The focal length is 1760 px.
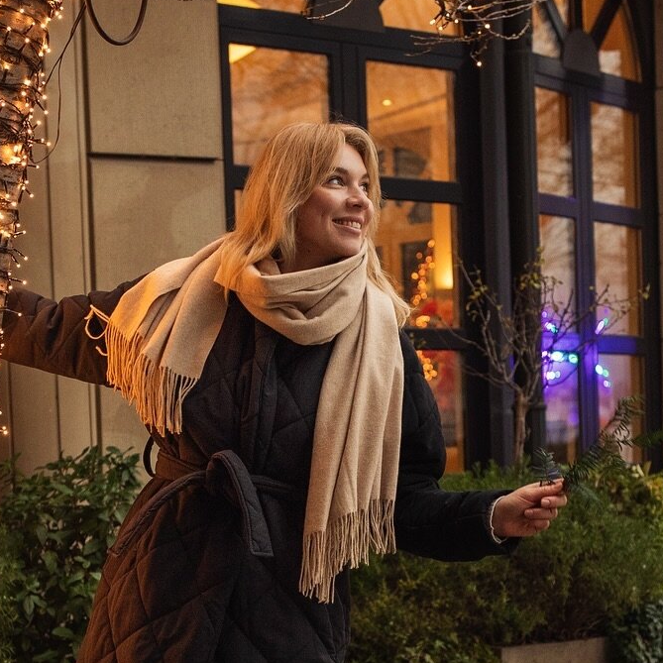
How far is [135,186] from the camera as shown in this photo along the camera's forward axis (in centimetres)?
783

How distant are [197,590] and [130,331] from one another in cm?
60

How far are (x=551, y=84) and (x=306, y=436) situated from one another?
22.3ft

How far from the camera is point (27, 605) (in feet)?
20.2

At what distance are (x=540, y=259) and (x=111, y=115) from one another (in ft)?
10.1

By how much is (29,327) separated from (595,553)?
3.88 metres

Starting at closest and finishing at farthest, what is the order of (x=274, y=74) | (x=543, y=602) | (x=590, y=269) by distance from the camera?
(x=543, y=602), (x=274, y=74), (x=590, y=269)

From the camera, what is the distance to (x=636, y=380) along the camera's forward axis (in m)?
11.3

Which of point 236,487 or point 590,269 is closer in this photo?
point 236,487

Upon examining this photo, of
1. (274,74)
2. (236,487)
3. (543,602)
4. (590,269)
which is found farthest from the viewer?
(590,269)

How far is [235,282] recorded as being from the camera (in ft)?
12.8

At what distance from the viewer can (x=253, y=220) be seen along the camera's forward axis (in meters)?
3.99

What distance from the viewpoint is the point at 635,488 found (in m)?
8.44

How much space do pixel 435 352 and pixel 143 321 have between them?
568 centimetres

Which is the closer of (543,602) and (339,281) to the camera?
(339,281)

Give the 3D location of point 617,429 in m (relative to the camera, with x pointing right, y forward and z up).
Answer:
(0.83, 5.13, -0.29)

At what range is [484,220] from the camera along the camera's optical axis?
972 centimetres

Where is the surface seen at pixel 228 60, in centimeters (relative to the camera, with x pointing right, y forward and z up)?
(-50, 859, 131)

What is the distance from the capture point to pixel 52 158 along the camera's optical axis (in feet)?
25.2

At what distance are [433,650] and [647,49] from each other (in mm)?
5597

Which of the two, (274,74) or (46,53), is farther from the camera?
(274,74)

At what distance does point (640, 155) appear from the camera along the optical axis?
11410 millimetres

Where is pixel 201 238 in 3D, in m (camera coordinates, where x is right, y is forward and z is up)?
(-0.59, 7.98, 0.42)
